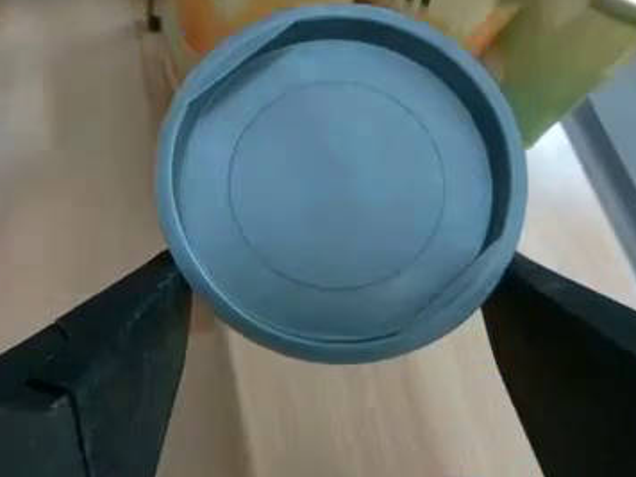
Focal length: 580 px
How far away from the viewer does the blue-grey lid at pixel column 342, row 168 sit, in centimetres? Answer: 10.5 cm
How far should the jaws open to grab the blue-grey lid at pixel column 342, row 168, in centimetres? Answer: 6.3 cm
